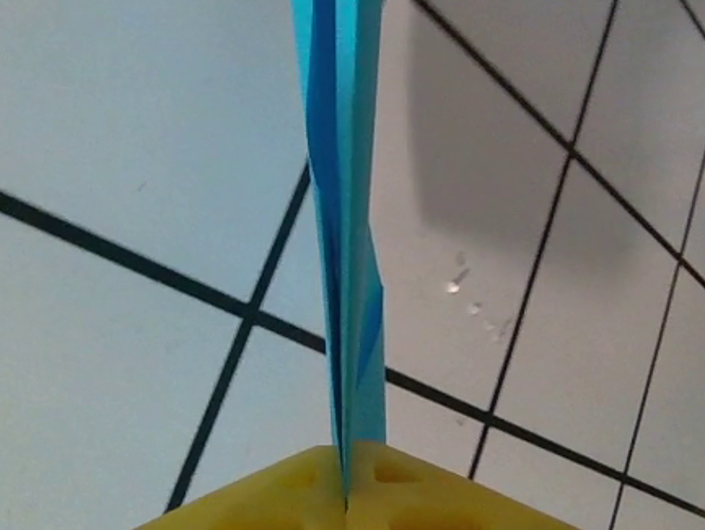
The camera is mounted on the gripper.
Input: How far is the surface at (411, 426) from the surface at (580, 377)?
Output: 9.0 cm
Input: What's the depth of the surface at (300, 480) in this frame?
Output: 8.1 cm
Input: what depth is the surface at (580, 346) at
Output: 24.7 cm
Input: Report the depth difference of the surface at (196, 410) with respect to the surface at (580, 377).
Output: -10.2 cm
